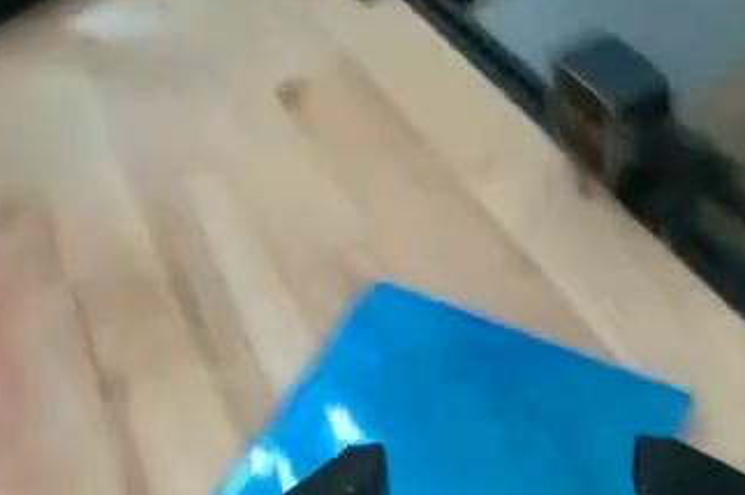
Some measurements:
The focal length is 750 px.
fingertip distance (the blue case at pixel [505, 419]) = 15.0 centimetres
